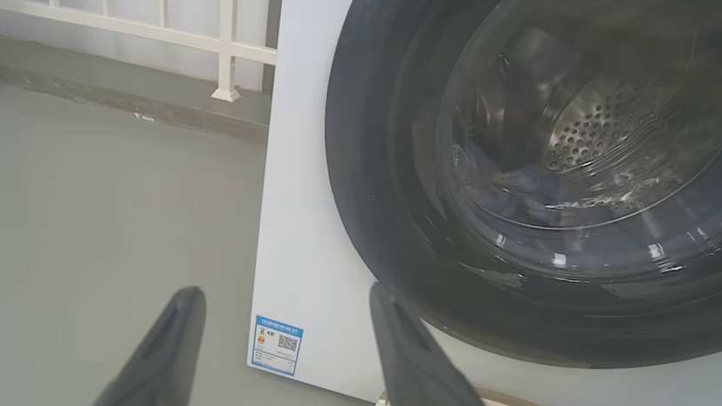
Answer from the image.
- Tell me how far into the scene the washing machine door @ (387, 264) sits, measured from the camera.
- around 0.462 m
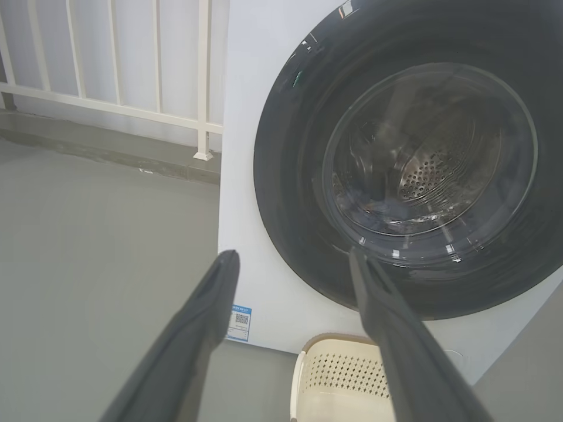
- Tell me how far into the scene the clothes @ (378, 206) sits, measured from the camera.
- around 0.472 m
